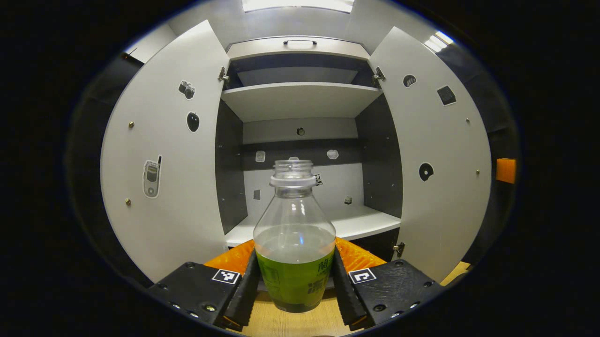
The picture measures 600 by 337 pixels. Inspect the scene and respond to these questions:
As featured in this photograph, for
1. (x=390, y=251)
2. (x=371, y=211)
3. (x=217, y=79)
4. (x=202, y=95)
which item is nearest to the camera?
(x=202, y=95)

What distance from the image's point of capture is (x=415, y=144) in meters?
0.255

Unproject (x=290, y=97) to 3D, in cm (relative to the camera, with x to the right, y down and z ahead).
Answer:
(-2.3, -24.8, 39.7)

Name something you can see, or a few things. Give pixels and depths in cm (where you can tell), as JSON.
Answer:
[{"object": "bottle", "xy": [294, 243], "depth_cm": 8.4}, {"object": "cabinet", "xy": [300, 100], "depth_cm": 42.3}, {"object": "wooden counter", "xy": [281, 323]}]

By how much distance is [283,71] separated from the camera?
43.4 centimetres

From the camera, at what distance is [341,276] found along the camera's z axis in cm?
6.9

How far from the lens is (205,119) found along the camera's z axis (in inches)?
9.63

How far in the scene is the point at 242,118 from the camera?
509 millimetres

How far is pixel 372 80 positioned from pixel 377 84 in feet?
0.078

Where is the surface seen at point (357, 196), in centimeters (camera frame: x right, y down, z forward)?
(24.6, 11.9, 57.4)

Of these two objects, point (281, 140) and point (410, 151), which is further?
point (281, 140)

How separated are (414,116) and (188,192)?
47.3cm

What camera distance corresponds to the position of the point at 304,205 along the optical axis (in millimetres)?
98

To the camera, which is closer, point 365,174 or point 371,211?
point 371,211

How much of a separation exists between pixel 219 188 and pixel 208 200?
0.237ft

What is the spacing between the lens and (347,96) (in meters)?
0.393

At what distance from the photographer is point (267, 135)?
1.821 feet

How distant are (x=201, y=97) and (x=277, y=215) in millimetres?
294
